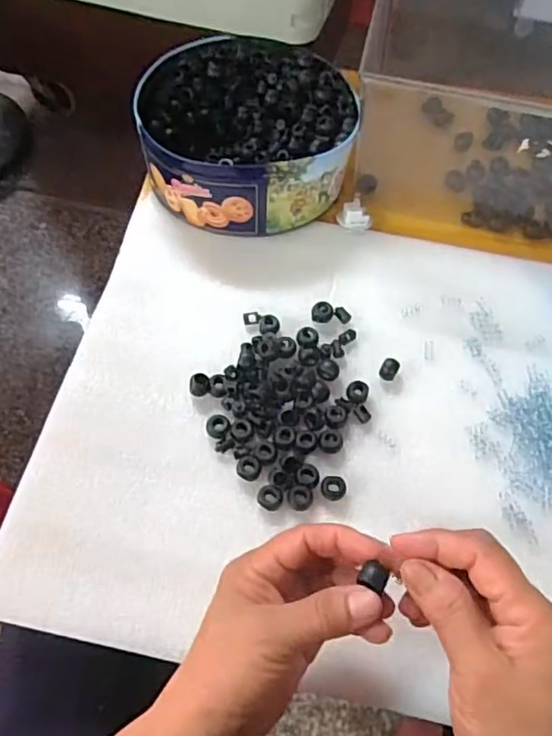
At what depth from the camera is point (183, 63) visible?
0.557 metres

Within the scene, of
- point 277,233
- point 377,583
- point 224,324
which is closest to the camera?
point 377,583

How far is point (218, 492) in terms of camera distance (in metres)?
0.415

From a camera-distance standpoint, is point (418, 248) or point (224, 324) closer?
point (224, 324)

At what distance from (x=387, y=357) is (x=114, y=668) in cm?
31.3

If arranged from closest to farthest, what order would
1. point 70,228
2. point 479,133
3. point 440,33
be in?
point 479,133 → point 70,228 → point 440,33

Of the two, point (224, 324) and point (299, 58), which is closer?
point (224, 324)

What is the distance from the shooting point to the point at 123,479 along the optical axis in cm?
40.9

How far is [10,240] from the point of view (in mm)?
1167

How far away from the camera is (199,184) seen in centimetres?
49.0

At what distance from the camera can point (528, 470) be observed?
427 millimetres

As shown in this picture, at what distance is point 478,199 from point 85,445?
41.8 centimetres

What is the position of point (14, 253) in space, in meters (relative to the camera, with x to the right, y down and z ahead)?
(-0.521, -0.229, 1.153)

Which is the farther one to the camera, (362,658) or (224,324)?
(224,324)

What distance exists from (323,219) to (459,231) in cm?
12.7

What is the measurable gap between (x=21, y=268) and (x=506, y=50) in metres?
1.338

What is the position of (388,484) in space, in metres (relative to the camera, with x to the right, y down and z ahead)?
(0.082, 0.085, 0.422)

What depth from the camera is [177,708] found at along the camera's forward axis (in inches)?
10.97

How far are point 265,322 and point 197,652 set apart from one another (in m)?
0.258

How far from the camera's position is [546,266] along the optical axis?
52.2cm

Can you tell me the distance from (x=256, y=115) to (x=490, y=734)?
19.92 inches

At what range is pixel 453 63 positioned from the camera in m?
1.559

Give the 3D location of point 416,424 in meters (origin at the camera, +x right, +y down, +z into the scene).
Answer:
(0.108, 0.043, 0.443)
